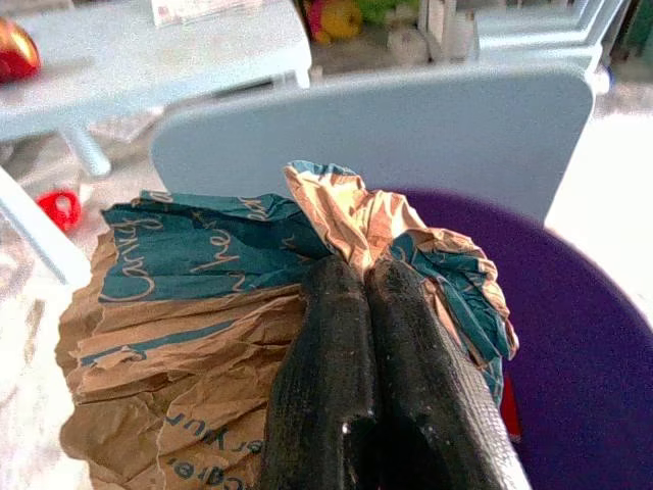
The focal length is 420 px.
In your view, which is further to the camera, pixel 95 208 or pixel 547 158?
pixel 95 208

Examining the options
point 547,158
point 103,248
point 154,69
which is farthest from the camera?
point 154,69

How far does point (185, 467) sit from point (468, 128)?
32.5 cm

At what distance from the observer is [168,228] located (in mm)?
126

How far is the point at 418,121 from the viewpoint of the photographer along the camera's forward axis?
337mm

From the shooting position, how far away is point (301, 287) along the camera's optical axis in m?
0.090

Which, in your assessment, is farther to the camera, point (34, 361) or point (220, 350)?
point (34, 361)

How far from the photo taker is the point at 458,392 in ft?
0.200

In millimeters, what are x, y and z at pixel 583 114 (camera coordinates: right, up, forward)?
(204, 103, 328)

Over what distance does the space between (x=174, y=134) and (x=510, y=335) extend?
12.28 inches

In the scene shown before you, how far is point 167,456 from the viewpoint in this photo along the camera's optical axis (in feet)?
0.282

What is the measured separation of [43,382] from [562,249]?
3.470 feet

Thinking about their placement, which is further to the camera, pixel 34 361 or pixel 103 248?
pixel 34 361

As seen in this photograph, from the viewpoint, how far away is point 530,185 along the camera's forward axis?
1.211ft

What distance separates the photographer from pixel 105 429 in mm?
98

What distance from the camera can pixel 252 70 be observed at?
0.763 meters

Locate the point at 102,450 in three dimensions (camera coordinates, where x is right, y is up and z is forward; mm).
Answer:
(-53, -48, 97)

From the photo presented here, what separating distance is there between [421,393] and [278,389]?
22 millimetres

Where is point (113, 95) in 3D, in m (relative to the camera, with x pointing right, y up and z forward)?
(-0.380, 0.266, 0.738)

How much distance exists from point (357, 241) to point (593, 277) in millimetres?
227

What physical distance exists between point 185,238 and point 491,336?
89 millimetres

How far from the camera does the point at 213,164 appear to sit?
1.175 feet

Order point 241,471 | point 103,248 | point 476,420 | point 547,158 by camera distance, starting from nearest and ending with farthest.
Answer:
point 476,420, point 241,471, point 103,248, point 547,158
